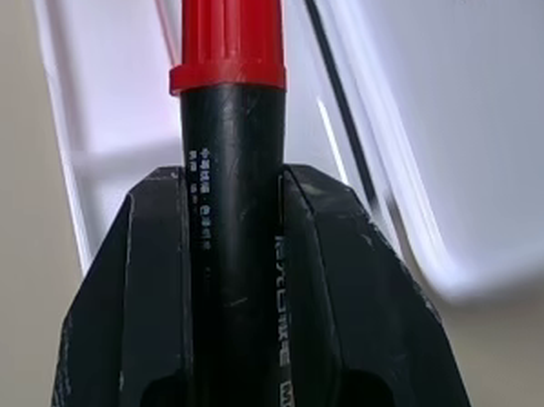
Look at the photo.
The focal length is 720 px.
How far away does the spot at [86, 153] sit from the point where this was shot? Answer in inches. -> It's roughly 8 in from the lens.
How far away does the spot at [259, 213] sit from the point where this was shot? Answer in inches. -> It's roughly 5 in from the lens.
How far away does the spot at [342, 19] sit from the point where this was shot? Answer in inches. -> It's roughly 8 in from the lens.
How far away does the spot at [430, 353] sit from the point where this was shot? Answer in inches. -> It's roughly 3 in from the lens.
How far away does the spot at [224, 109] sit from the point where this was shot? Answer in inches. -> It's roughly 5 in from the lens.
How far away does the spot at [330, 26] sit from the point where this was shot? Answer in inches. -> It's roughly 9 in from the lens.
